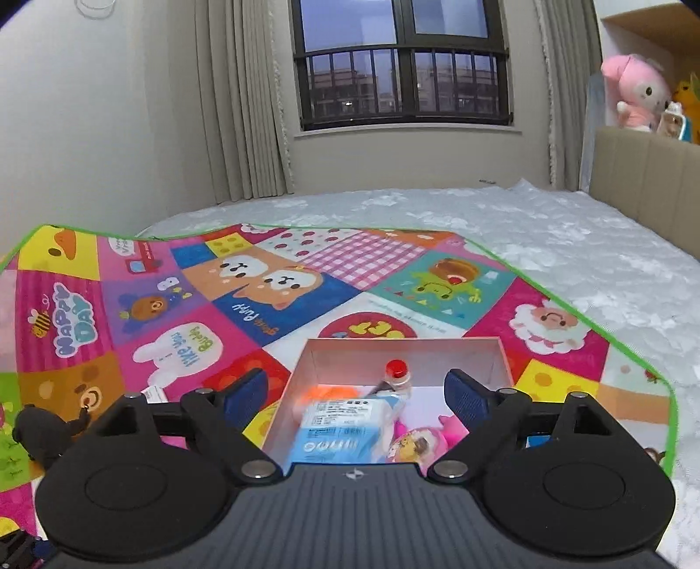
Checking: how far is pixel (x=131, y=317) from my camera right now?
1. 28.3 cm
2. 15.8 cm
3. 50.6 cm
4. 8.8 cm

3. 50.6 cm

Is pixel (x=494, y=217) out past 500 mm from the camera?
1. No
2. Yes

2. Yes

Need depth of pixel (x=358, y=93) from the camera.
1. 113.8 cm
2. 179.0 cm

2. 179.0 cm

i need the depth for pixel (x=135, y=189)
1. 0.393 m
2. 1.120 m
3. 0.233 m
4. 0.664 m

2. 1.120 m

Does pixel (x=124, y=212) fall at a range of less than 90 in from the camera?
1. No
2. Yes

2. Yes

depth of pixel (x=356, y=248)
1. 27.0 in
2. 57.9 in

1. 27.0 in

